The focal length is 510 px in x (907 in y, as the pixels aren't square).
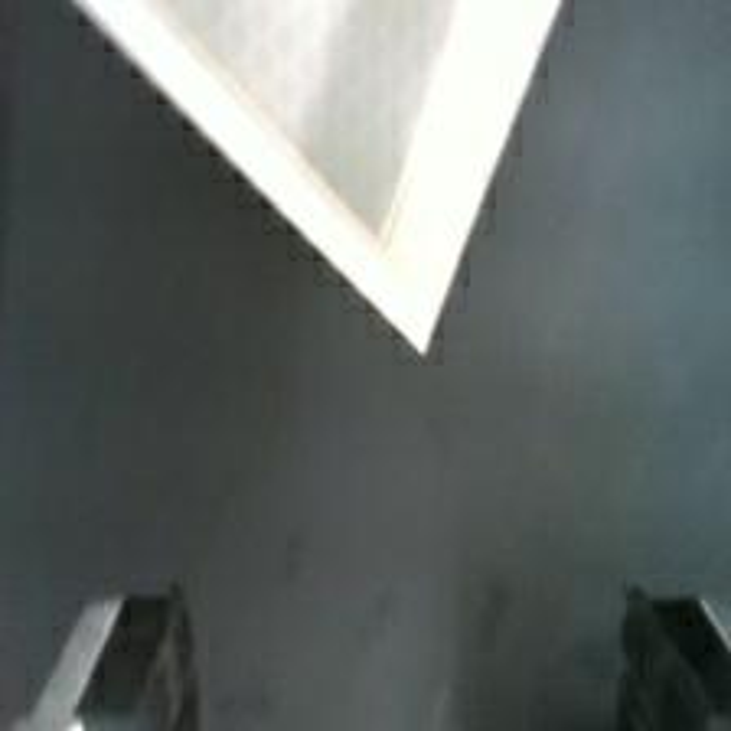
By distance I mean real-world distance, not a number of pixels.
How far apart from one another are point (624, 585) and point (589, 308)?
0.201 ft

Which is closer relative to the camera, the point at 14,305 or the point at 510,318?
the point at 14,305

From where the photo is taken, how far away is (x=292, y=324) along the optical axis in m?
0.145

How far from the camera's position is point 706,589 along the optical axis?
0.188 metres

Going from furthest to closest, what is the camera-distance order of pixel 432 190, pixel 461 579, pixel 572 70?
1. pixel 461 579
2. pixel 572 70
3. pixel 432 190

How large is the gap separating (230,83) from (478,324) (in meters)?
0.079

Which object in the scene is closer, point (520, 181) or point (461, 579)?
point (520, 181)

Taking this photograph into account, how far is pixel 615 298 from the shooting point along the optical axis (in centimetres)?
16.1

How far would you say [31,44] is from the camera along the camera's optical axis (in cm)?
12.2

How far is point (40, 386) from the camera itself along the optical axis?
0.136m

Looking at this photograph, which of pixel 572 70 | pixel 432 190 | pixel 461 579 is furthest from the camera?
pixel 461 579

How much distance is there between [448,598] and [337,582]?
0.037m

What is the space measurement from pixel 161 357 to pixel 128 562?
37 mm

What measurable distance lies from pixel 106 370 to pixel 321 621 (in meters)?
0.075

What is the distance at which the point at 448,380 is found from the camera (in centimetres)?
15.6

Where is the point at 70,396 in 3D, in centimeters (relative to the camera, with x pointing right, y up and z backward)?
(-8.0, -0.5, -13.8)

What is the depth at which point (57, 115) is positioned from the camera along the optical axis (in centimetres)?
12.6

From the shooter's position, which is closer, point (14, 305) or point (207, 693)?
point (14, 305)

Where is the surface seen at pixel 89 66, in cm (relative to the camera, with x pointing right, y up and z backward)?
(-6.8, 4.0, -12.5)

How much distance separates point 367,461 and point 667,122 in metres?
0.106

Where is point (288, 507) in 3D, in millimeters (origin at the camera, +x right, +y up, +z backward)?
(-25, -25, -154)

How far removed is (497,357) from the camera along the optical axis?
0.517ft

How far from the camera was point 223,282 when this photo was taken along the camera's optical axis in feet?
0.458
